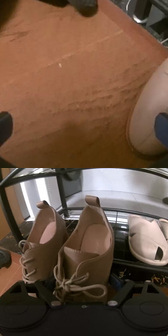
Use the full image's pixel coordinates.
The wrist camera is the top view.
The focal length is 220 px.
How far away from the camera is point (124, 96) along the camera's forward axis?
0.277 m

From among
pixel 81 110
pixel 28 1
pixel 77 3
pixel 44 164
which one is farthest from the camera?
pixel 28 1

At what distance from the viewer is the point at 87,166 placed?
0.225 m

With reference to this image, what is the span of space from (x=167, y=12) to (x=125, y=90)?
138 millimetres

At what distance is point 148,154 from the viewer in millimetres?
223

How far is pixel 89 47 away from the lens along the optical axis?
31.9cm

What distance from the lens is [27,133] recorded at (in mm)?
240

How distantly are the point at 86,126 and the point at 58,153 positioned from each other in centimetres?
4.6

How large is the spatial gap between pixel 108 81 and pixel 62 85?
0.061m

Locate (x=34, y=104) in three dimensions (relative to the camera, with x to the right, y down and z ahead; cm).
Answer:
(-5.9, 2.5, 26.1)

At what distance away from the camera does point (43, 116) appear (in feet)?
0.832

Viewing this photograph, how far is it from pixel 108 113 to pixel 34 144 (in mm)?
93

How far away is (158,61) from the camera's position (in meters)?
0.314

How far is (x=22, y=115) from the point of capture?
0.252 metres

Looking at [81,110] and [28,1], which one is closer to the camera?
[81,110]

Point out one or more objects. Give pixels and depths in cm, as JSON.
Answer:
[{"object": "wooden floor", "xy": [36, 74], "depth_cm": 28.6}]

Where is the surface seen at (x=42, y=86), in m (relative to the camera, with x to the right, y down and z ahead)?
(-0.053, 0.003, 0.277)

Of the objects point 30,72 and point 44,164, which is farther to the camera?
point 30,72
